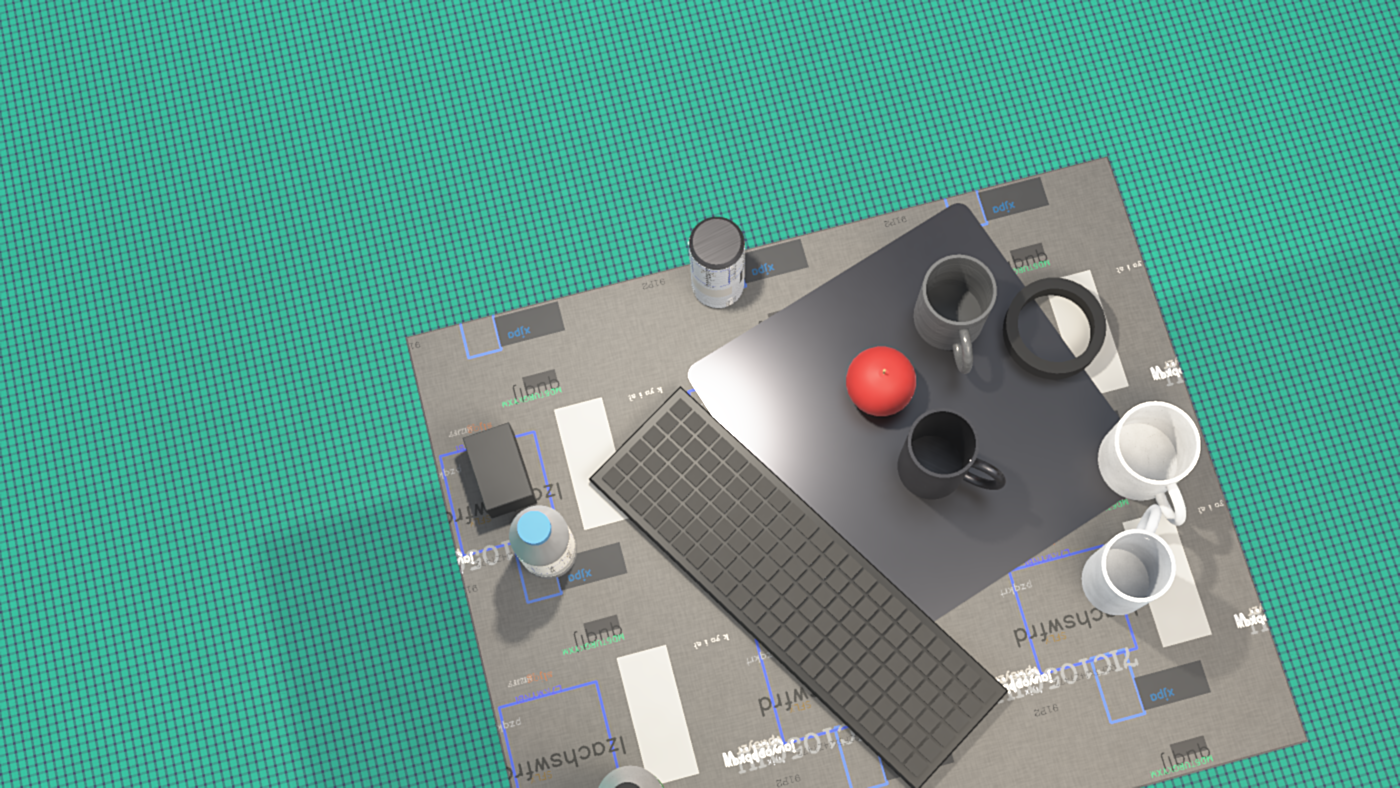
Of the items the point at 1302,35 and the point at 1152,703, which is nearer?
the point at 1152,703

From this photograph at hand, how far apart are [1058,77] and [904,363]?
1271 mm

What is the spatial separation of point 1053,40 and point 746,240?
59.5 centimetres

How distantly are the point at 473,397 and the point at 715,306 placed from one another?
0.259m

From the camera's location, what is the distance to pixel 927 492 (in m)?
1.739

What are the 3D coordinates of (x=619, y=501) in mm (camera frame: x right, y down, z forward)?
(-79, 105, 1761)

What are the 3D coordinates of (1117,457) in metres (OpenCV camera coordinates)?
(0.393, 0.060, 1.697)

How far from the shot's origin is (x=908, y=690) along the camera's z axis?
5.615 feet

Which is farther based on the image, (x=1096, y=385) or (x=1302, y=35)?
(x=1302, y=35)

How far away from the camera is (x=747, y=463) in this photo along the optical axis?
1.768 metres

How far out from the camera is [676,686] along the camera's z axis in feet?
5.676

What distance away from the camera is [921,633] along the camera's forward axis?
172.1 centimetres

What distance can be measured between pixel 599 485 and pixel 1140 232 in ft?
4.404

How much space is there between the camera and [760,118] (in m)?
2.858

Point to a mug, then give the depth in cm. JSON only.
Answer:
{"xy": [1151, 455], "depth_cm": 177.2}

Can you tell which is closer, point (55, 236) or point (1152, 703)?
point (1152, 703)

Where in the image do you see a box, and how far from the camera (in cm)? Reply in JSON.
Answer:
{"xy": [499, 470], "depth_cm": 173.9}

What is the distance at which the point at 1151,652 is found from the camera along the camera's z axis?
68.11 inches

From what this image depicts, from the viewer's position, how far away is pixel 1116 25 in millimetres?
2886
